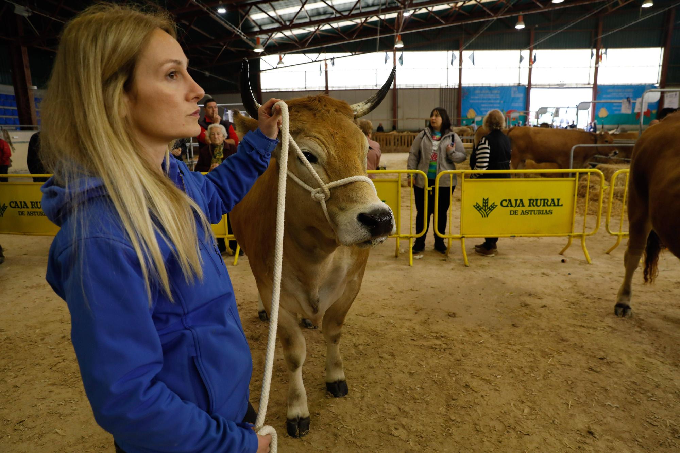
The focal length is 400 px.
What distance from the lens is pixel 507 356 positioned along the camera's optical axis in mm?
3309

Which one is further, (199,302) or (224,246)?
(224,246)

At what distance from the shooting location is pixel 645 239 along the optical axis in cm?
393

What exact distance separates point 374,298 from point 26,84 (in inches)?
699

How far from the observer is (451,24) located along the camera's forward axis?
73.1 ft

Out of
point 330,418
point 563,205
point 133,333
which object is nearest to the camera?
point 133,333

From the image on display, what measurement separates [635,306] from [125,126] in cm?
489

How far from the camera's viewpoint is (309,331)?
3.84 meters

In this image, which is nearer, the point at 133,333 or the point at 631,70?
the point at 133,333

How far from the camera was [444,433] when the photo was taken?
2494 millimetres

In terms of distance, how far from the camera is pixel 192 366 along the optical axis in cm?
101

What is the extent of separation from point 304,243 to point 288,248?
16cm

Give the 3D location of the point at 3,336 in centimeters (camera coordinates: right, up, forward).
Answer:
(-321, -105, 380)

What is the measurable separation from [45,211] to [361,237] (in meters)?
1.13

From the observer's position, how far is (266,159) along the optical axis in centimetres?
169

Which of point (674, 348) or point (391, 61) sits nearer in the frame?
point (674, 348)

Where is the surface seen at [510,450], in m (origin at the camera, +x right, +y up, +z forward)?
(1.00, -1.32, 2.35)

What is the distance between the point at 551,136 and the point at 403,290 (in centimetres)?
1005

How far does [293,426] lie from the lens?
2.54 meters

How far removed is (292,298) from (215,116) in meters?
4.67

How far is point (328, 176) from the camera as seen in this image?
75.9 inches

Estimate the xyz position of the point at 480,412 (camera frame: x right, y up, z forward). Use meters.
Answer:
(0.94, -1.24, 2.67)

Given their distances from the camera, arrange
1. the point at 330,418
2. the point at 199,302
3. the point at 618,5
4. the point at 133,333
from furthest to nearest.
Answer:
the point at 618,5 → the point at 330,418 → the point at 199,302 → the point at 133,333
